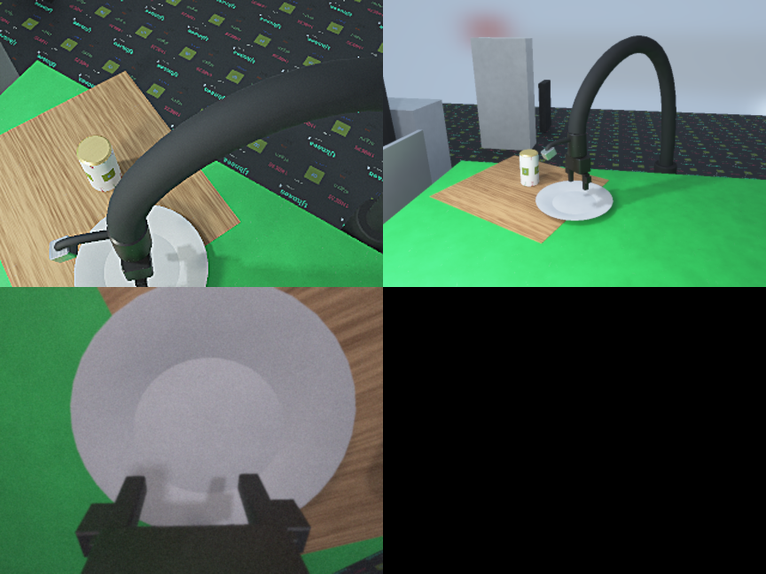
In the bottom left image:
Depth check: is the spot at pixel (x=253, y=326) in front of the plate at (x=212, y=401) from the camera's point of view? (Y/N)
Y
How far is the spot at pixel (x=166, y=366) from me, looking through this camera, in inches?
6.9 inches
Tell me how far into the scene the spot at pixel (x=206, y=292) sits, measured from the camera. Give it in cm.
14.2 centimetres
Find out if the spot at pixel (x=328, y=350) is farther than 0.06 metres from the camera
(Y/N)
Y
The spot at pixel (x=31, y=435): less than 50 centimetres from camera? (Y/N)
Y
